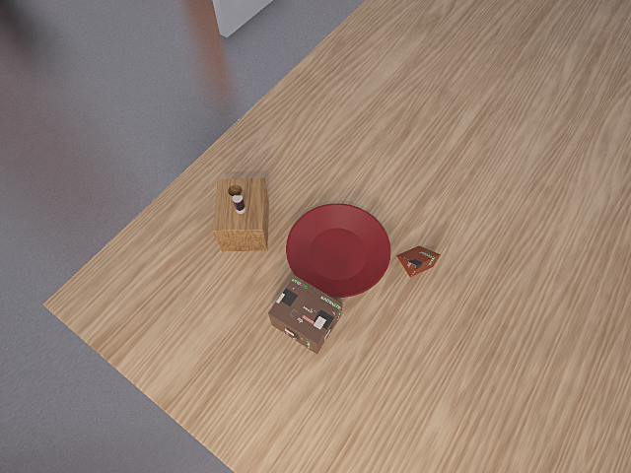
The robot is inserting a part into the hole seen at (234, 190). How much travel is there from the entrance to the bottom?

About 0.8 in.

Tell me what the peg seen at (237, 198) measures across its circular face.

About 0.6 in.

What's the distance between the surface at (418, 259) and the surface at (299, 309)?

About 7.6 in.

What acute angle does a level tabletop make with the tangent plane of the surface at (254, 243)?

About 90 deg.

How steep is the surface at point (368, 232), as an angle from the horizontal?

About 32 deg.

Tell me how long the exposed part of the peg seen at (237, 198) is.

About 1.2 in.

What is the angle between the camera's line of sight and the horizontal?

About 62 deg.

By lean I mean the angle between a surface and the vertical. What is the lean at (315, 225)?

About 59 deg.

